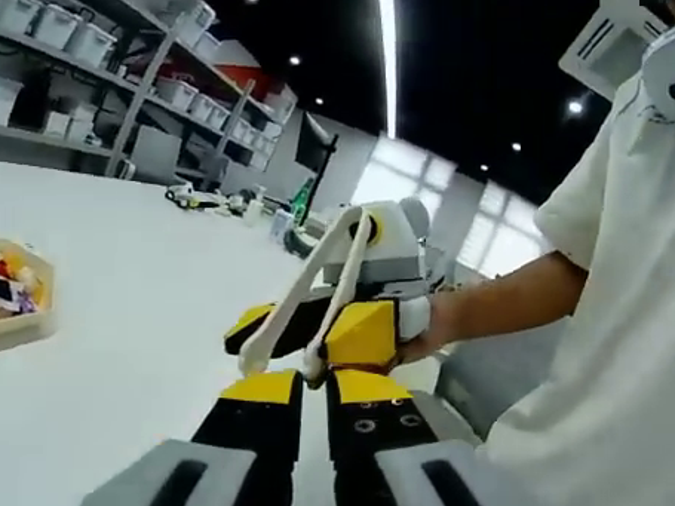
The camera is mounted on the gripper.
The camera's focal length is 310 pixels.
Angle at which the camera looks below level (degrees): 8
